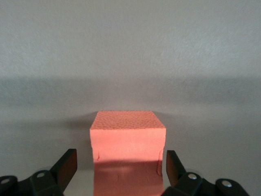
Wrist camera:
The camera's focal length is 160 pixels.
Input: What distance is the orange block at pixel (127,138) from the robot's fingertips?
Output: Looks like 58 mm.
